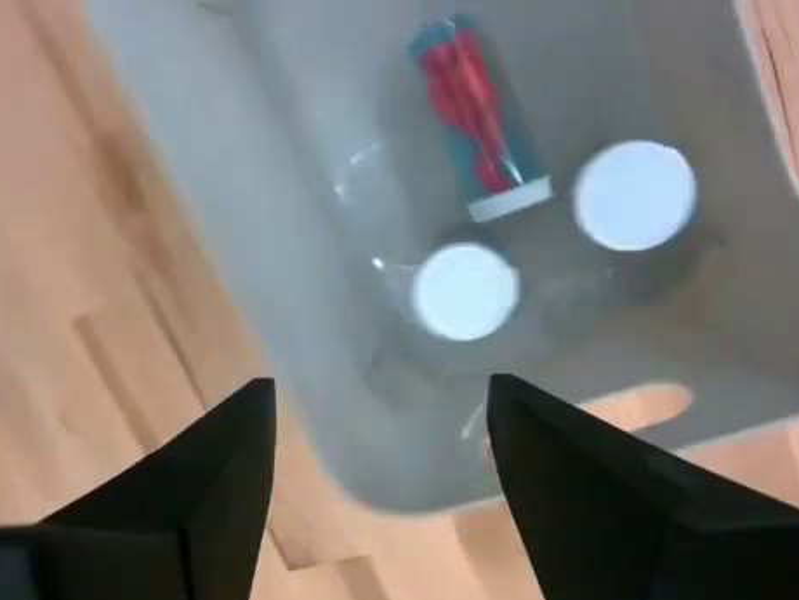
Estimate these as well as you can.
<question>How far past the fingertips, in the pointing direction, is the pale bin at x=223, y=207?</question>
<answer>2.5 inches</answer>
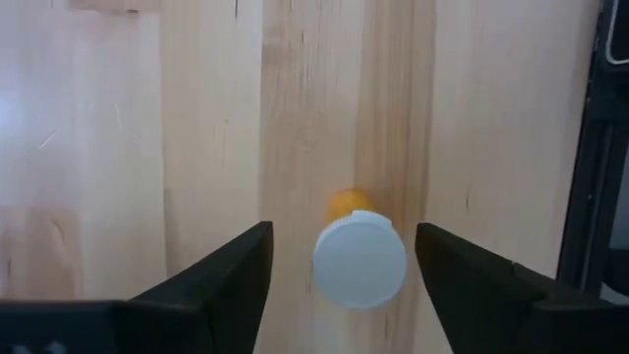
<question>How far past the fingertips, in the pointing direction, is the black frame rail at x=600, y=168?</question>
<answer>1.5 inches</answer>
